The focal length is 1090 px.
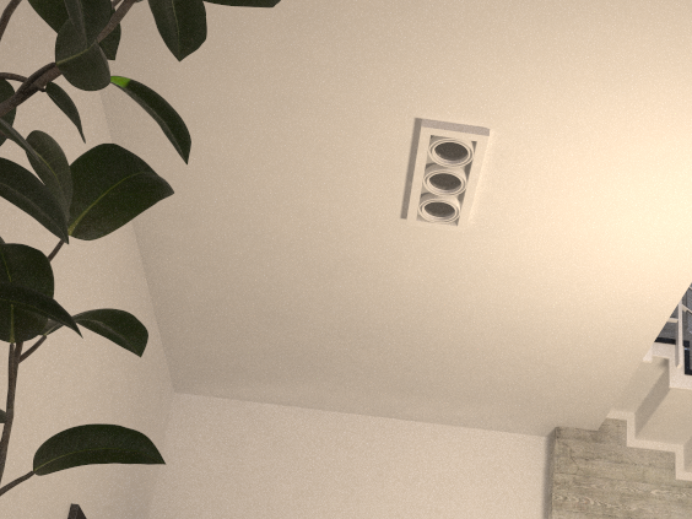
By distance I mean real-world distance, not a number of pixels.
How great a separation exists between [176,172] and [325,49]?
3.34ft

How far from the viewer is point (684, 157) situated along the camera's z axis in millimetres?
4066

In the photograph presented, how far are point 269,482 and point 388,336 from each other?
1.27 m

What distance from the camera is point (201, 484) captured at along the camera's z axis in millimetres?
6157

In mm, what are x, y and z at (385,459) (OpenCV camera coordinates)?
(228, 1163, 6272)

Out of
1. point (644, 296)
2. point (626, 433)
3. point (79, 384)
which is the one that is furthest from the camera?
point (626, 433)

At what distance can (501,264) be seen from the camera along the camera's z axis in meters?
4.85

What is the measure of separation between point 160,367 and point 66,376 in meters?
1.82

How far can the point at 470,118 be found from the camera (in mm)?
4047

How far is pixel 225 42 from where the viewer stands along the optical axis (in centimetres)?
390

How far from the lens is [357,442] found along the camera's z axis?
20.7 feet

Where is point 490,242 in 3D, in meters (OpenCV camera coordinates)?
(0.62, -0.08, 4.71)

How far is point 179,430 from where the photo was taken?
6325 mm

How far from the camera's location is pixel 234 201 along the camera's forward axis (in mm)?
4702

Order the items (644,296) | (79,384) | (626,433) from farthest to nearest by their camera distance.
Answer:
(626,433), (644,296), (79,384)

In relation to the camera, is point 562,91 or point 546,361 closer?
point 562,91

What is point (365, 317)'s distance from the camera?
17.7ft

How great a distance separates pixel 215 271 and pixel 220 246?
0.24 m

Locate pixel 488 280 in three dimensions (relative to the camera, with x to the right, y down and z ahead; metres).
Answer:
(0.65, 0.09, 4.97)

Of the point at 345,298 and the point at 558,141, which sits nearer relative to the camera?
the point at 558,141

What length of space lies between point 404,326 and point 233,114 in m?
1.66

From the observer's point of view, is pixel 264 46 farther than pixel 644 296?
No

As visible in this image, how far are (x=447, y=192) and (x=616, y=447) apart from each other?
2519 millimetres
